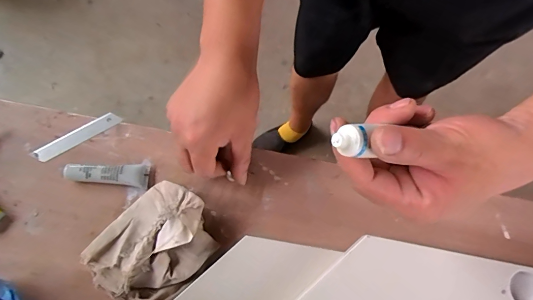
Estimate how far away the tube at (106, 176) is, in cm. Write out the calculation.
Opposite edges: (63, 167), (149, 177)
Physical size ≈ 9.7 cm
Size in the image = sqrt((149 - 63)^2 + (177 - 167)^2) = 87 px
Focal length ≈ 360 px
Distance = focal length * physical size / size in the image = 360 * 9.7 / 87 = 40.1 cm
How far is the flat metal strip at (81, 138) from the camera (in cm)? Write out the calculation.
Opposite edges: (36, 158), (117, 115)
Physical size ≈ 10.8 cm
Size in the image = sqrt((117 - 36)^2 + (158 - 115)^2) = 92 px
Distance = focal length * physical size / size in the image = 360 * 10.8 / 92 = 42.3 cm
